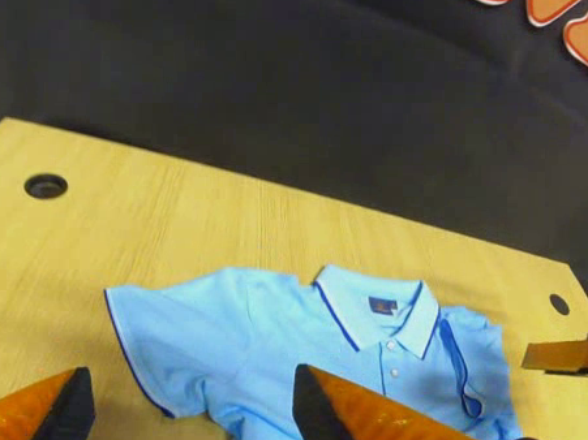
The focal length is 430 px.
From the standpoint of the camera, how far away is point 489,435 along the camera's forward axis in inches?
14.69

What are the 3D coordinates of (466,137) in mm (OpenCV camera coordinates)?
(254, -129, 557)

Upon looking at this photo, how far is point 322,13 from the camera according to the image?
43.5cm

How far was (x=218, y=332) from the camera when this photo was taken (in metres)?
0.39

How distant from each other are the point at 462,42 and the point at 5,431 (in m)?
0.57

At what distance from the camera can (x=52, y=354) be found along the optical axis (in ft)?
1.00

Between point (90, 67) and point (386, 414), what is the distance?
56.5cm

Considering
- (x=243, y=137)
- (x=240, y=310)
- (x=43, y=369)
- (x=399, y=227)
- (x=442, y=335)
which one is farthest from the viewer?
(x=399, y=227)

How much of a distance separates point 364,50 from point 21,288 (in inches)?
19.43

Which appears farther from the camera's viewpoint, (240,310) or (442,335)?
(442,335)

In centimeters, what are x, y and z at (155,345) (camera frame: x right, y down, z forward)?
(-12.2, 13.4, 35.3)

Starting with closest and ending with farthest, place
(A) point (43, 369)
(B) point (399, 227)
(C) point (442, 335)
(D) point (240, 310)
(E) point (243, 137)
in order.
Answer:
(A) point (43, 369) → (D) point (240, 310) → (C) point (442, 335) → (E) point (243, 137) → (B) point (399, 227)

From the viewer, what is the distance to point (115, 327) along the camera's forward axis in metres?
0.35

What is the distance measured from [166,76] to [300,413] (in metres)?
0.49

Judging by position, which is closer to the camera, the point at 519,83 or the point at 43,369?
the point at 43,369

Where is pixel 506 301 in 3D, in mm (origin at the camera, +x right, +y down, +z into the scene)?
(348, 146, 597)

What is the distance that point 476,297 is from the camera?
1.902 ft

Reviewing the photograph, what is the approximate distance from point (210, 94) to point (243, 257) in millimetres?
246

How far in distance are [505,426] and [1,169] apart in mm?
738

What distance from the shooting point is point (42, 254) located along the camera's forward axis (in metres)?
0.39

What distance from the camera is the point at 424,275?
58.2 centimetres

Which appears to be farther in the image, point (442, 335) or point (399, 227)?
point (399, 227)

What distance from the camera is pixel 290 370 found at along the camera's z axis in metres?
0.38
